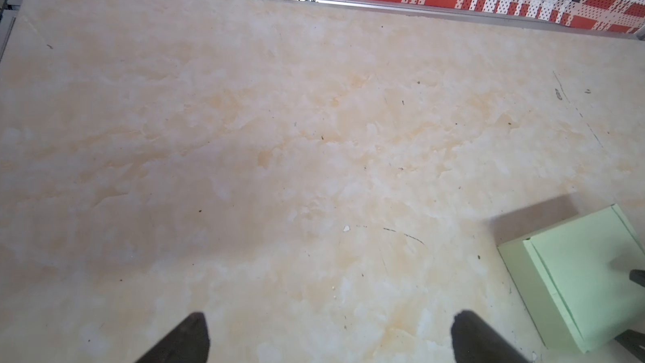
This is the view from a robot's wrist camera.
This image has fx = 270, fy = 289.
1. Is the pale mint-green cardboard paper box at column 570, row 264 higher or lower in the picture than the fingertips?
higher
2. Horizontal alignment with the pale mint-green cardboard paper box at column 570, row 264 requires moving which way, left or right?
right
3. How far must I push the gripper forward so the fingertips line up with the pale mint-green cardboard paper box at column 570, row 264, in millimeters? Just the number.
146
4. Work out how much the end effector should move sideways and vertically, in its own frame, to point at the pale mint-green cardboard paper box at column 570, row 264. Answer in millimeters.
right by 245, then down by 115
